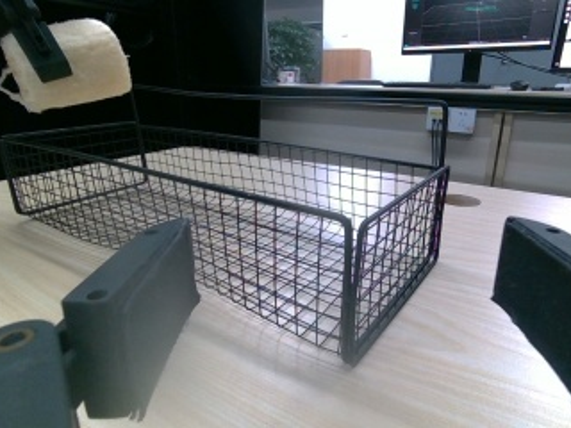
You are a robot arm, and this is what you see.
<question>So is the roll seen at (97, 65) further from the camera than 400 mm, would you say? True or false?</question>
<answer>False.</answer>
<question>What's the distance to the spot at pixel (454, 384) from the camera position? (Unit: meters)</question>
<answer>Maybe 0.193 m.</answer>
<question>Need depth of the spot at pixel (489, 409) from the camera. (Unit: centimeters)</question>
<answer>The depth is 17.6 cm.</answer>
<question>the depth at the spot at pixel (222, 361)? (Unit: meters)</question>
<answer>Its depth is about 0.213 m.</answer>
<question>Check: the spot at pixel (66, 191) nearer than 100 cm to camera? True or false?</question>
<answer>True.</answer>
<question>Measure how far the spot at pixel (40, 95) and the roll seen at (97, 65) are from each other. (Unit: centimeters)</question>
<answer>It's about 5.5 cm.</answer>
